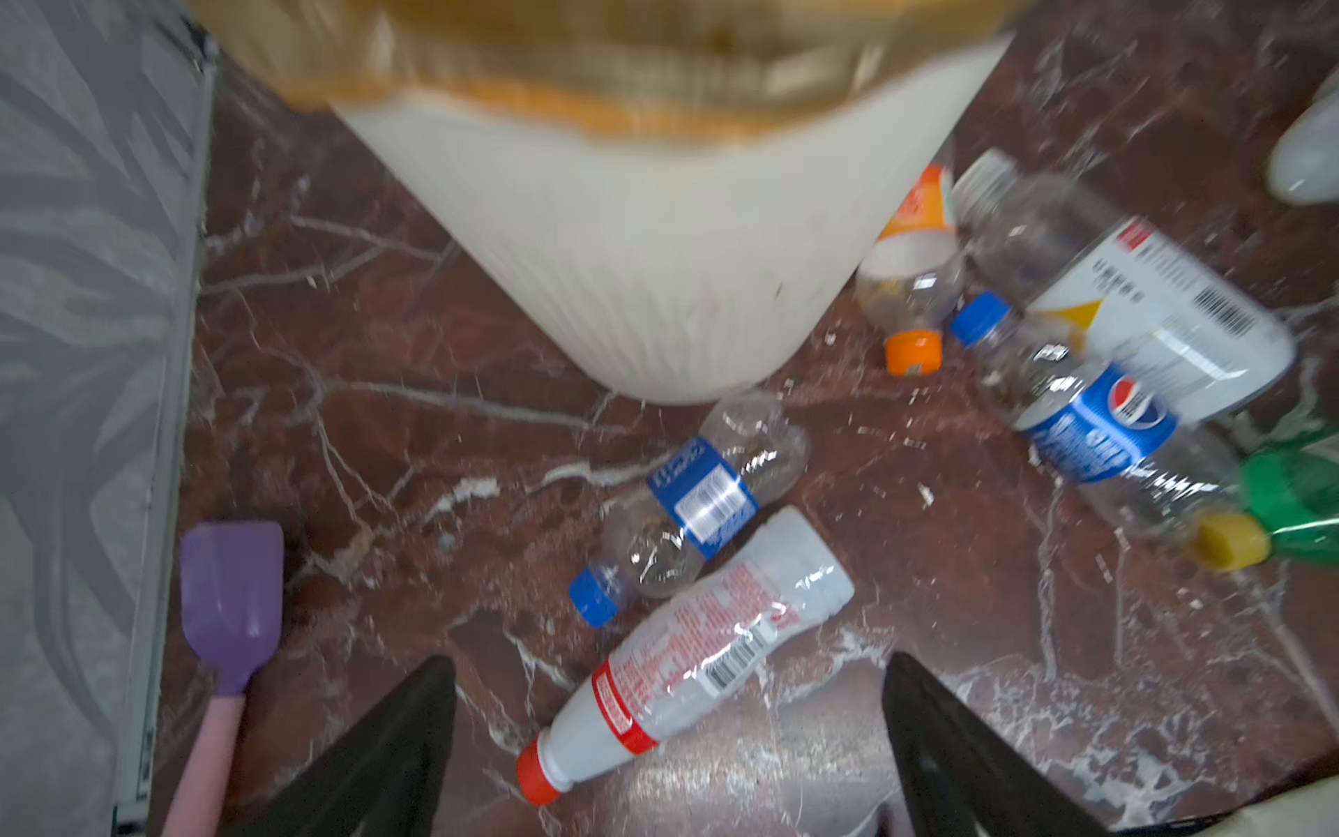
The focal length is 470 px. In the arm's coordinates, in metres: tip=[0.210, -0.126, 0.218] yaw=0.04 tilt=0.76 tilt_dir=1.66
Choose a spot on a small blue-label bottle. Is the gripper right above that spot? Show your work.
Small blue-label bottle: at (696, 499)
Spot straight below the gripper: (680, 607)
Offset right in the picture ≈ 0.009 m
Offset up in the picture ≈ 0.053 m
Picture right, in the arm's axes = (cos(yaw), sin(yaw)) = (cos(0.04), sin(0.04)) = (0.999, 0.040)
Picture up, in the arm's axes = (-sin(yaw), cos(yaw)) = (-0.040, 0.999)
Move = offset right × picture right + offset up × picture up = 0.009 × (0.999, 0.040) + 0.053 × (-0.040, 0.999) = (0.007, 0.053) m
Goal = tip + move = (0.210, -0.126) + (0.007, 0.053) = (0.217, -0.073) m
Distance to move = √(0.007² + 0.053²) = 0.053 m
Lined up (within 0.02 m)? 0.053 ≥ 0.02, so no
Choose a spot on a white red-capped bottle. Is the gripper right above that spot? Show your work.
White red-capped bottle: at (696, 644)
Spot straight below the gripper: (680, 607)
Offset right in the picture ≈ 0.008 m
Offset up in the picture ≈ -0.015 m
Picture right, in the arm's axes = (cos(yaw), sin(yaw)) = (cos(0.04), sin(0.04)) = (0.999, 0.040)
Picture up, in the arm's axes = (-sin(yaw), cos(yaw)) = (-0.040, 0.999)
Move = offset right × picture right + offset up × picture up = 0.008 × (0.999, 0.040) + (-0.015) × (-0.040, 0.999) = (0.009, -0.015) m
Goal = tip + move = (0.210, -0.126) + (0.009, -0.015) = (0.219, -0.141) m
Distance to move = √(0.009² + (-0.015)²) = 0.017 m
Lined up (within 0.02 m)? 0.017 < 0.02, so yes
